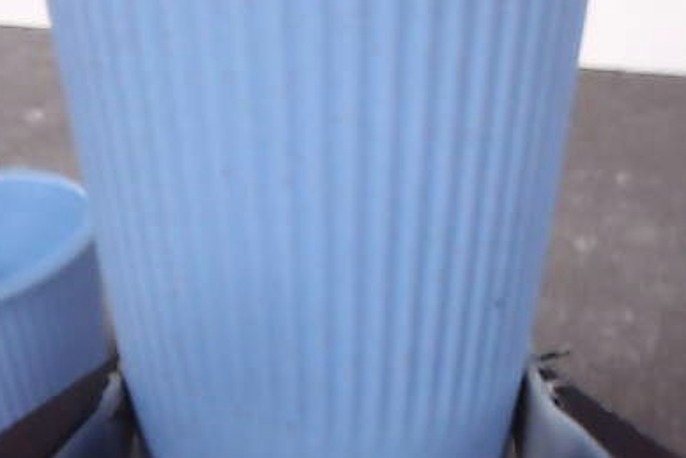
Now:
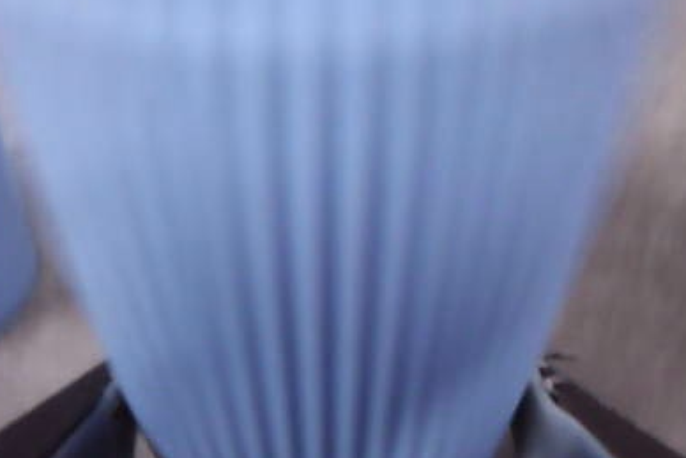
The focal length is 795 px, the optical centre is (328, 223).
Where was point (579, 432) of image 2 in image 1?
on the gripper
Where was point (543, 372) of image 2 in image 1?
on the gripper
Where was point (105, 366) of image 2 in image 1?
on the gripper
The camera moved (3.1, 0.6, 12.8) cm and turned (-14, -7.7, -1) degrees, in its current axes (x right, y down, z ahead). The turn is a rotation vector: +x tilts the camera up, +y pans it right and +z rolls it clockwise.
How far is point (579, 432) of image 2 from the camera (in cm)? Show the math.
In image 1: it moves with the camera, so can't triangulate
Depth by eye ≈ 10.4 cm
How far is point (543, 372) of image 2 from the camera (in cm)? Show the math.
In image 1: it moves with the camera, so can't triangulate
Depth by eye ≈ 12.4 cm
